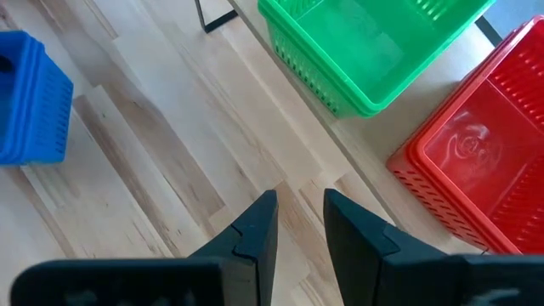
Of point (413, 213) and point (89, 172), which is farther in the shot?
point (89, 172)

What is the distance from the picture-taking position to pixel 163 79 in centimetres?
37.7

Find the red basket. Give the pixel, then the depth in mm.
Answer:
[476,162], 241 mm

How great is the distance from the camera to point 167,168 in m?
0.358

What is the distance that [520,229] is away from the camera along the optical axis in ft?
0.673

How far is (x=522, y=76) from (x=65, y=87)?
1.562 feet

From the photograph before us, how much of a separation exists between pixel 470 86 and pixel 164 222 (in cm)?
34.5

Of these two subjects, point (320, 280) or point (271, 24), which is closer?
point (271, 24)

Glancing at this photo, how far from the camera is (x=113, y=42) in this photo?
37.6 cm

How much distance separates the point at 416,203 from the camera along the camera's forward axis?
238mm

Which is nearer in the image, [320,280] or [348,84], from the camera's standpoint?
[348,84]

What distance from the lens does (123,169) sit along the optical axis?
35.0 centimetres

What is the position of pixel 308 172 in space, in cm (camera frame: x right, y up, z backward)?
(4.5, -2.6, -38.4)

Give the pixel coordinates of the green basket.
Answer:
(366, 51)

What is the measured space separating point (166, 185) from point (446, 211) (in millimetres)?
308

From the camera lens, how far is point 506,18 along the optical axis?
284mm

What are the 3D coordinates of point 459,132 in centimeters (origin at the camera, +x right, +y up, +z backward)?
(16.3, 2.0, -24.3)

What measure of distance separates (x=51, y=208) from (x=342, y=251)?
0.386 meters

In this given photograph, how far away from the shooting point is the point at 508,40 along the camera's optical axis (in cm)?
20.3
